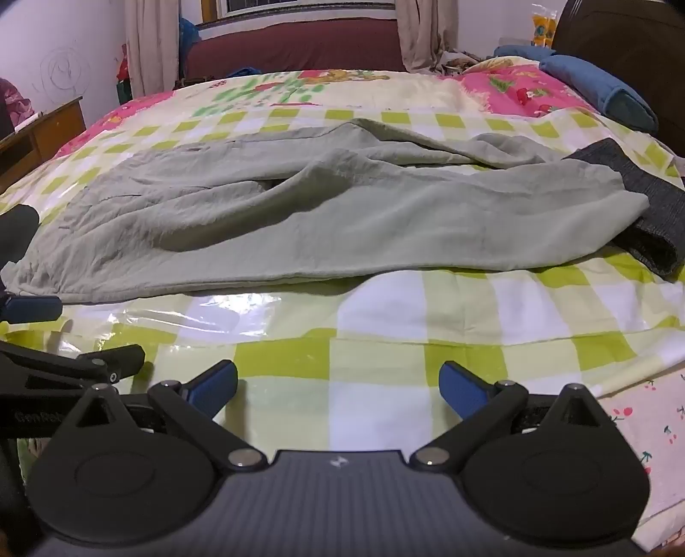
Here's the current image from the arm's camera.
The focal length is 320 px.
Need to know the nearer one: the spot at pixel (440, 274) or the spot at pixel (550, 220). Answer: The spot at pixel (440, 274).
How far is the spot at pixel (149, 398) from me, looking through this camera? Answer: 7.3 cm.
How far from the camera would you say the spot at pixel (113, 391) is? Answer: 7.0 cm.
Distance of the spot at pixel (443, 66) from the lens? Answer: 160.5 cm.
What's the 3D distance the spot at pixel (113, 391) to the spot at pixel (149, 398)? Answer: 1.1 cm.
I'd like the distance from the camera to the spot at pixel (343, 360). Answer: 16.6 cm.
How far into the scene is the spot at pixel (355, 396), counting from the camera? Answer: 15.2 cm.
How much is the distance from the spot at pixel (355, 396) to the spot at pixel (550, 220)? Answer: 28.2 cm.
